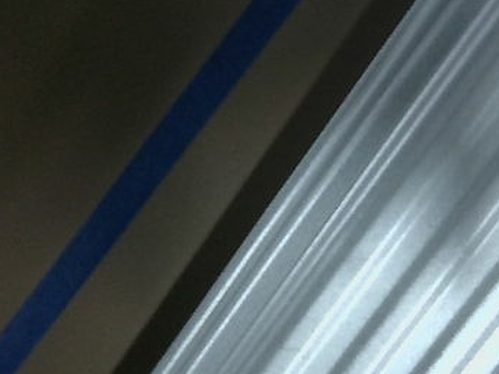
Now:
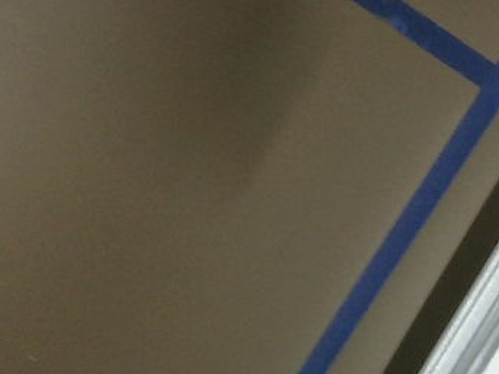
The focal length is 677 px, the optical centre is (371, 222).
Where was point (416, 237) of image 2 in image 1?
[263, 48]
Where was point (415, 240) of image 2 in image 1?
[260, 52]
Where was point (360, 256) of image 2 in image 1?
[176, 67]
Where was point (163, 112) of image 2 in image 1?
out of view
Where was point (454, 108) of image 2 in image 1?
out of view
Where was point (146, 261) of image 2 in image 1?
out of view
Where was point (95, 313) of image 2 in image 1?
out of view
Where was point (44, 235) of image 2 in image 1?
out of view
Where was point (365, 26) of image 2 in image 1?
out of view
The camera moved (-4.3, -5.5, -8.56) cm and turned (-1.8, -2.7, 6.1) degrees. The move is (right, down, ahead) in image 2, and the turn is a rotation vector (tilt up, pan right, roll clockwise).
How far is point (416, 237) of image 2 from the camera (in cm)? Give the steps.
In image 1: (263, 48)
Lens distortion: small
Corrected for the turn = (263, 48) rotated by (1.8, 2.7, -6.1) degrees = (276, 37)
Disparity in y = 37 − 237 = -200 px
Pixels from centre = 37 − 222 = -185 px
Depth = (focal length × move down − pixels from centre × move ahead) ÷ disparity = (677 × (-5.5) − (-185) × (-8.56)) ÷ (-200) = (-3723.5 − 1583.6) ÷ (-200) = -5307.1 ÷ (-200) = 26.5 cm
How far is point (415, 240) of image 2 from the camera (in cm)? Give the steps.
In image 1: (260, 52)
Lens distortion: small
Corrected for the turn = (260, 52) rotated by (1.8, 2.7, -6.1) degrees = (273, 42)
Disparity in y = 42 − 240 = -198 px
Pixels from centre = 42 − 222 = -180 px
Depth = (focal length × move down − pixels from centre × move ahead) ÷ disparity = (677 × (-5.5) − (-180) × (-8.56)) ÷ (-198) = (-3723.5 − 1540.8) ÷ (-198) = -5264.3 ÷ (-198) = 26.6 cm
